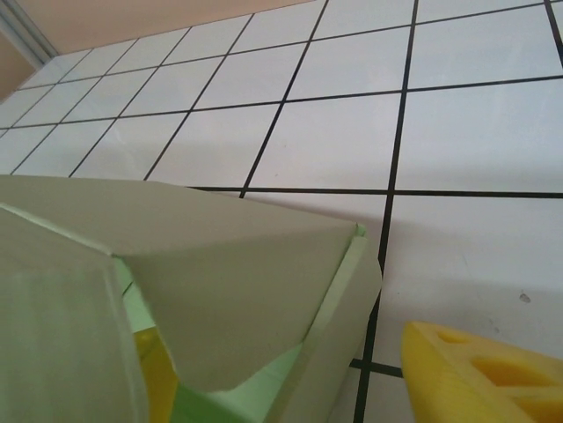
Operator: Work out whether the point at <119, 89> or the point at <473, 290> is the more distant one. Use a full sentence.
Robot: Of the pair the point at <119, 89> and the point at <473, 290>, the one farther out is the point at <119, 89>.
Operator: Does the point at <356, 123> lie farther from the camera than the point at <183, 400>?
Robot: Yes.
Operator: Is the point at <539, 270> nearer than 100 mm to the camera or not?
Robot: No.
Operator: Let me know the depth of the point at <453, 72>. A rough figure will do. Use a full sentence.
Robot: The z-distance from the camera to the point at <453, 72> is 257 mm.
